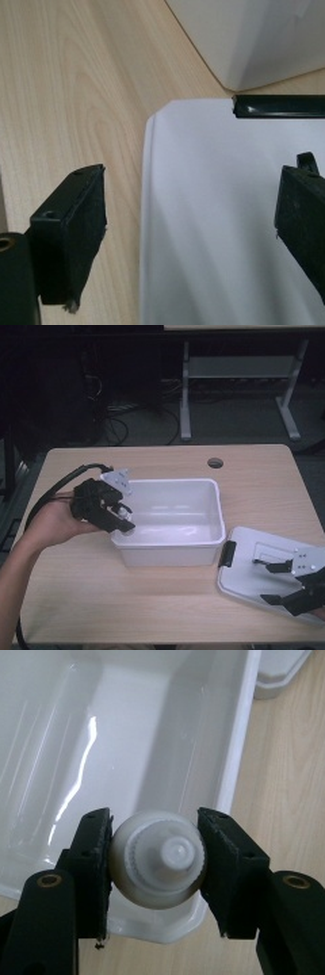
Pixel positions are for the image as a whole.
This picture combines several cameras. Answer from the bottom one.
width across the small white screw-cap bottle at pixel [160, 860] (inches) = 1
